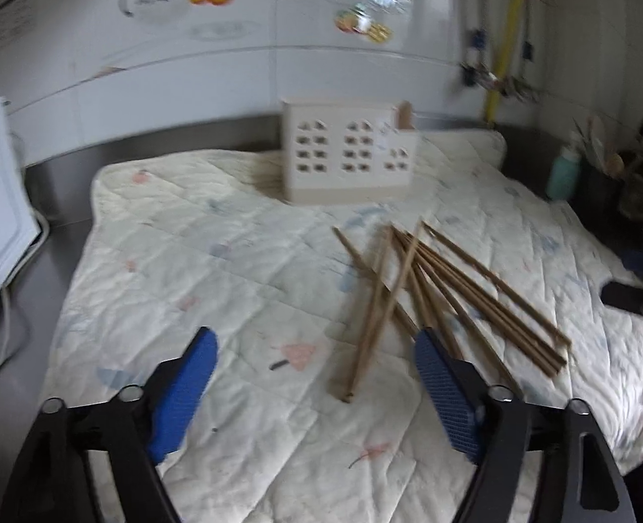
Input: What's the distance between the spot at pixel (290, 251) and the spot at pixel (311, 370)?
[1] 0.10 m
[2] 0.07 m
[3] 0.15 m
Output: 3
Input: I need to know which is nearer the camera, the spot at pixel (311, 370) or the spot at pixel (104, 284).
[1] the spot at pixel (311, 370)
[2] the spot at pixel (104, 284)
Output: 1
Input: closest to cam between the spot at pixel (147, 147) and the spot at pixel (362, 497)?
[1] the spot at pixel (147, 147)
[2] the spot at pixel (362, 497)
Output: 2
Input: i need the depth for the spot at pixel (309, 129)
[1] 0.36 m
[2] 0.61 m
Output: 1
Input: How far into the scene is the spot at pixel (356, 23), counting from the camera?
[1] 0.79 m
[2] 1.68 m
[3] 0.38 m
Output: 3
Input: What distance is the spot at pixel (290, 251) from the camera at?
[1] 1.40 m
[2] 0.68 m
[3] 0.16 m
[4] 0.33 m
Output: 4
